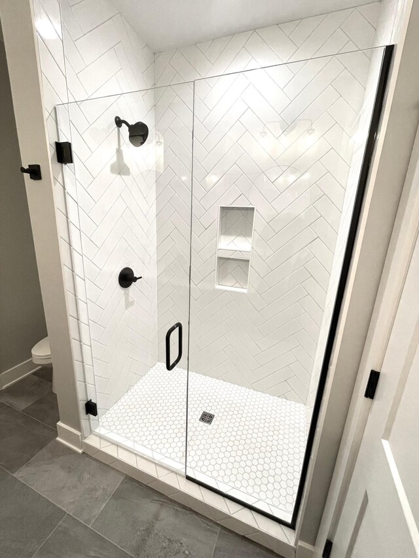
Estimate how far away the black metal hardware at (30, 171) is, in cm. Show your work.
Edge pixels: (20, 171), (41, 171)
Physical span ~ 9.7 cm
Span in the image = 41 - 20 = 21 px
Focal length ~ 240 px
Distance from the camera = focal length * physical span / span in the image = 240 * 9.7 / 21 = 110.9 cm
